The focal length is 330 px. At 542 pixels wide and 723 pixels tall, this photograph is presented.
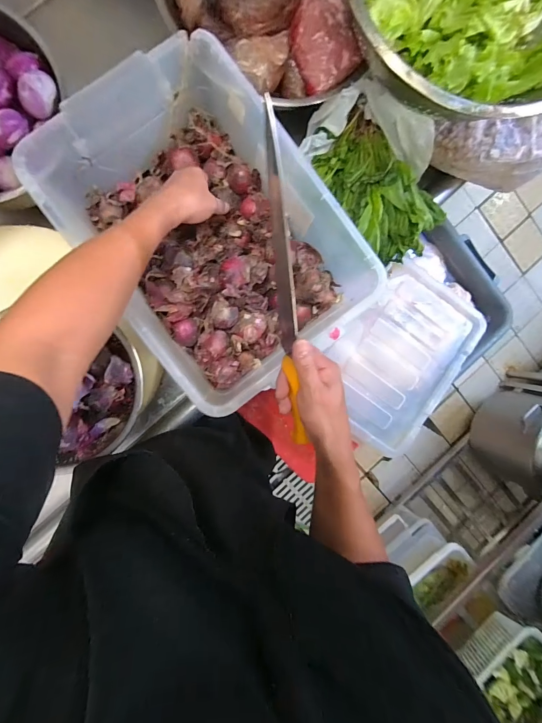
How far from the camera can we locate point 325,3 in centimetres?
44.2

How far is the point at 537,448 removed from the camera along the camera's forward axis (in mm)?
1168

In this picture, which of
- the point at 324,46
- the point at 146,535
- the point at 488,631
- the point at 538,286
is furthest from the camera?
the point at 538,286

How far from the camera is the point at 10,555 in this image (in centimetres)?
20.2

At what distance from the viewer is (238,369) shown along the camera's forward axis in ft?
1.696

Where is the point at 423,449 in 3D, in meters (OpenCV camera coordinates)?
(0.724, 0.419, 1.576)

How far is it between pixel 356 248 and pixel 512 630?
117.9cm

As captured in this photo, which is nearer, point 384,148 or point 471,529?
point 384,148

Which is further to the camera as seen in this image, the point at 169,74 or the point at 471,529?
the point at 471,529

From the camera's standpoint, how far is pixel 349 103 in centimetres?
51.7

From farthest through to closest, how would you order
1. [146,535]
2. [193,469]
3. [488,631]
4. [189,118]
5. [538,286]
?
[538,286] > [488,631] > [189,118] > [193,469] > [146,535]

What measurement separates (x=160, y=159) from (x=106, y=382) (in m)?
0.368

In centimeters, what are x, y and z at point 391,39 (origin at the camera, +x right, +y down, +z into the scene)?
(15.8, -42.3, 43.6)

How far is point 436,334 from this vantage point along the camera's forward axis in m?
0.809

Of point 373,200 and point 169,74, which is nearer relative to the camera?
point 169,74

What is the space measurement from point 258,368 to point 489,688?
1.199 metres

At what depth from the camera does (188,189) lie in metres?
0.427

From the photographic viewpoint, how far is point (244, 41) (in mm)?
462

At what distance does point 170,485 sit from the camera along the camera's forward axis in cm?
30.5

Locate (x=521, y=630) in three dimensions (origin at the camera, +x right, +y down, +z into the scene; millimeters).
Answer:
(709, 761, 935)

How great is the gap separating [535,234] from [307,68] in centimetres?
159.9

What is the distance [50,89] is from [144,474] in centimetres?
50.9

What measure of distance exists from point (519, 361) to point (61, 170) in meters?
1.884
